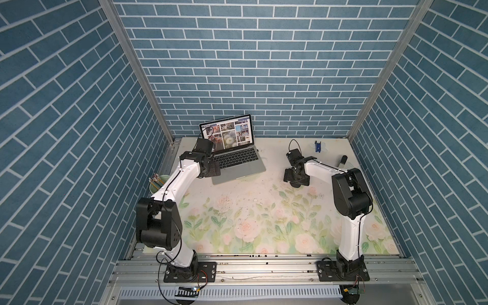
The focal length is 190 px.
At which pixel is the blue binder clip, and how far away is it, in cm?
(318, 145), 117.4 cm
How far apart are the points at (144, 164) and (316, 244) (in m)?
0.920
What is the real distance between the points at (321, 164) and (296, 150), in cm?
19.1
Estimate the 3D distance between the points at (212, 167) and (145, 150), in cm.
42.7
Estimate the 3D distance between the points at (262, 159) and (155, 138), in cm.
63.6
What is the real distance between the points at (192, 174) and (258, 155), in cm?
59.9
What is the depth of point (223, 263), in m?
0.783
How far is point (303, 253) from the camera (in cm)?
80.3
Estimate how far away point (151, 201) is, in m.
0.461
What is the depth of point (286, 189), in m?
0.997
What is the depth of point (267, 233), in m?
0.854
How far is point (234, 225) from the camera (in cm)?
87.4
